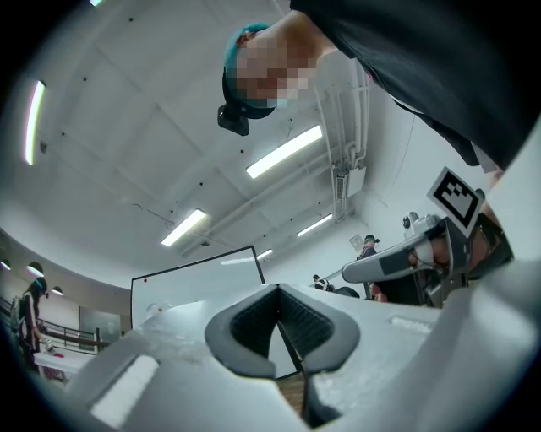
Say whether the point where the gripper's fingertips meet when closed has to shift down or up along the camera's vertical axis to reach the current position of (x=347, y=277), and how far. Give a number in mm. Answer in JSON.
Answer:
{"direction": "down", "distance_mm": 22}

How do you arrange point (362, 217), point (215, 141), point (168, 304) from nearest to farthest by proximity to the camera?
point (168, 304)
point (215, 141)
point (362, 217)

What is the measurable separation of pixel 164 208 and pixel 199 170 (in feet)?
4.409

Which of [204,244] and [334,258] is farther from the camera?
[334,258]

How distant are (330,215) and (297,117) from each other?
2659mm

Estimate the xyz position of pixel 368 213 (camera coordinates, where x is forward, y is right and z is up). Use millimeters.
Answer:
(3530, 3032, 113)

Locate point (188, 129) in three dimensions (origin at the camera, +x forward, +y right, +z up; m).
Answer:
(1.596, -1.359, 1.426)

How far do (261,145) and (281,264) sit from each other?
151.57 inches

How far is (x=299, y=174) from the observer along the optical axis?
275.6 centimetres

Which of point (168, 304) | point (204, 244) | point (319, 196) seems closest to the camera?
point (168, 304)

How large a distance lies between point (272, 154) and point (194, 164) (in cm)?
153.2

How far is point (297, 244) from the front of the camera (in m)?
4.682

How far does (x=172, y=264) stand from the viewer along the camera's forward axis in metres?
3.244

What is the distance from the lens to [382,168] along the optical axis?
216.1 cm

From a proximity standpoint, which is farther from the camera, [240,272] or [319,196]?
[319,196]

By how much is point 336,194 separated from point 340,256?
2.179 metres

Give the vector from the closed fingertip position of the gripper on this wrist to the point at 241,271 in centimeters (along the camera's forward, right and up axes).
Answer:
(72.3, -22.9, -32.2)

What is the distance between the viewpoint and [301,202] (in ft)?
11.523

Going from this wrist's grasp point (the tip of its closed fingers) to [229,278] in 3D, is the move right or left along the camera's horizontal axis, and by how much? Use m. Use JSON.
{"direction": "left", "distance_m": 0.306}

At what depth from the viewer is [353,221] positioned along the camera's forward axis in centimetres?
432.1

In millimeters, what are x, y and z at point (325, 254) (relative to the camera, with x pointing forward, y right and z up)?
(4124, 1815, -1280)

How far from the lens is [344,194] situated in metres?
3.033

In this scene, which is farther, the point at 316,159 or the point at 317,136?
the point at 316,159

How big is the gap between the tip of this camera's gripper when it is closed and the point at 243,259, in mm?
845

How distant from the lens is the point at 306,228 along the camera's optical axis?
359.0 centimetres

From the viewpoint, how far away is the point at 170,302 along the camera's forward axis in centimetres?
66.4

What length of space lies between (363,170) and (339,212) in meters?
1.882
